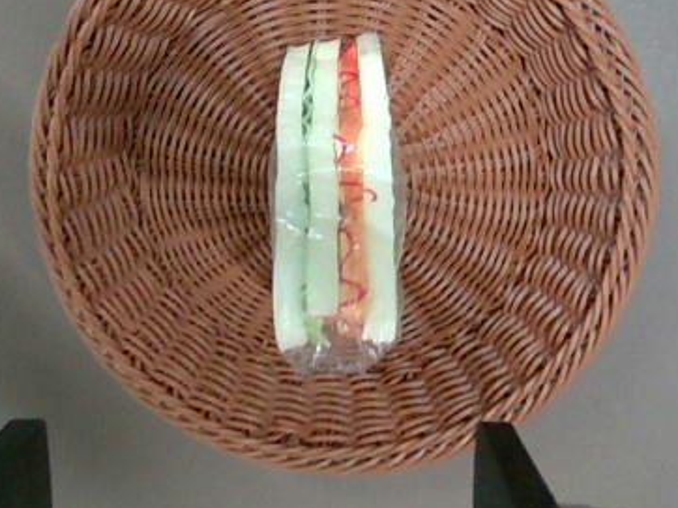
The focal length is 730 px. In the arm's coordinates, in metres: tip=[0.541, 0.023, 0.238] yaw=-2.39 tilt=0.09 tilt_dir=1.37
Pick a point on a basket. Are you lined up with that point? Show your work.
Basket: at (150, 171)
Going straight down, the gripper lands at: (311, 265)
Gap right in the image: about -0.095 m
Gap up in the image: about 0.017 m
Image right, in the arm's axes = (cos(yaw), sin(yaw)) = (cos(-2.39), sin(-2.39)) = (-0.731, -0.683)
Image up, in the arm's axes = (-sin(yaw), cos(yaw)) = (0.683, -0.731)
Move = gap right * image right + gap up * image up = -0.095 * (-0.731, -0.683) + 0.017 * (0.683, -0.731) = (0.081, 0.052) m
Target = tip + move = (0.541, 0.023) + (0.081, 0.052) = (0.622, 0.075) m
Length of the move = sqrt(0.081^2 + 0.052^2) = 0.096 m
Lined up (within 0.02 m)? 0.096 >= 0.02, so no
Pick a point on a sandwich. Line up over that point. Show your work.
Sandwich: at (336, 218)
Going straight down, the gripper lands at: (311, 265)
Gap right in the image: about 0.009 m
Gap up in the image: about 0.015 m
Image right, in the arm's axes = (cos(yaw), sin(yaw)) = (cos(-2.39), sin(-2.39)) = (-0.731, -0.683)
Image up, in the arm's axes = (-sin(yaw), cos(yaw)) = (0.683, -0.731)
Move = gap right * image right + gap up * image up = 0.009 * (-0.731, -0.683) + 0.015 * (0.683, -0.731) = (0.004, -0.017) m
Target = tip + move = (0.541, 0.023) + (0.004, -0.017) = (0.545, 0.006) m
Length of the move = sqrt(0.004^2 + (-0.017)^2) = 0.017 m
Lined up already (within 0.02 m)? 0.017 < 0.02, so yes
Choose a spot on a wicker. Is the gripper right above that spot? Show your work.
Wicker: at (265, 418)
Going straight down, the gripper lands at: (311, 265)
Gap right in the image: about -0.033 m
Gap up in the image: about -0.110 m
Image right, in the arm's axes = (cos(yaw), sin(yaw)) = (cos(-2.39), sin(-2.39)) = (-0.731, -0.683)
Image up, in the arm's axes = (-sin(yaw), cos(yaw)) = (0.683, -0.731)
Move = gap right * image right + gap up * image up = -0.033 * (-0.731, -0.683) + (-0.110) * (0.683, -0.731) = (-0.051, 0.103) m
Target = tip + move = (0.541, 0.023) + (-0.051, 0.103) = (0.490, 0.126) m
Length of the move = sqrt((-0.051)^2 + 0.103^2) = 0.115 m
Lined up (within 0.02 m)? 0.115 >= 0.02, so no
